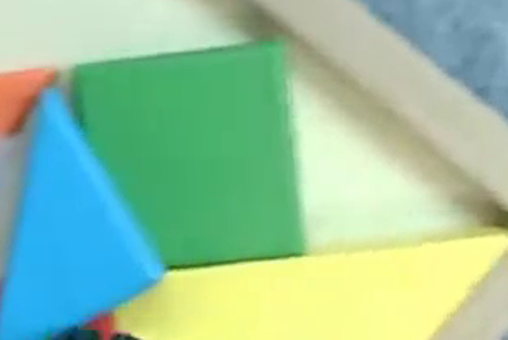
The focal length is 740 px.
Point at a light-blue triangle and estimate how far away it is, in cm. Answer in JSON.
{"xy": [81, 256], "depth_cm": 12.0}
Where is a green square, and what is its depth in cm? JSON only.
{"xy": [187, 128], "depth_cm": 12.3}
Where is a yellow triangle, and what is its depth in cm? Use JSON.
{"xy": [301, 339], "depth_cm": 12.8}
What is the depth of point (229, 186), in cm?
12.4
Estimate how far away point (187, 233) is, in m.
0.125
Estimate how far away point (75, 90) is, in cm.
12.4
